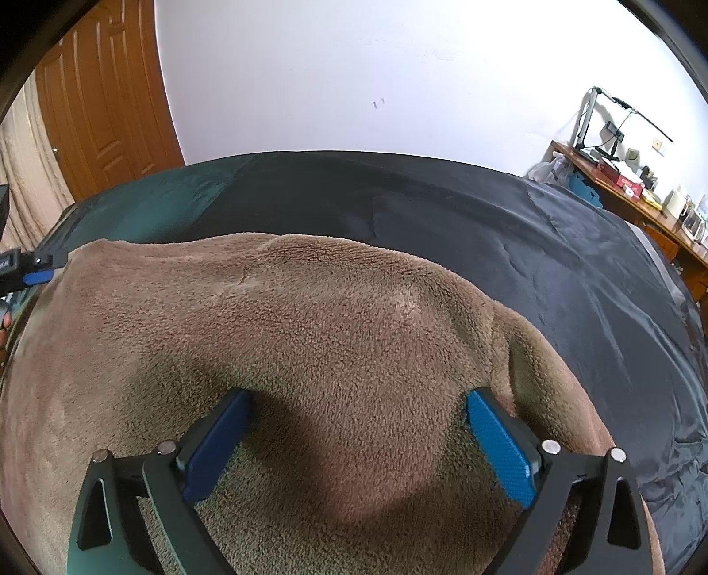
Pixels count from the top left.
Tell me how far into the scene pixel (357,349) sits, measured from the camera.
4.5 in
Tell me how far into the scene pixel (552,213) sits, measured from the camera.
8.9 in
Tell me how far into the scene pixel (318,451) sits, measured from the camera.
3.8 in
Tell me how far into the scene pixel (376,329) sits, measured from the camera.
4.7 in
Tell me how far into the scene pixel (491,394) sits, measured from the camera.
3.8 in
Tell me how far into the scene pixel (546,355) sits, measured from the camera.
3.9 in
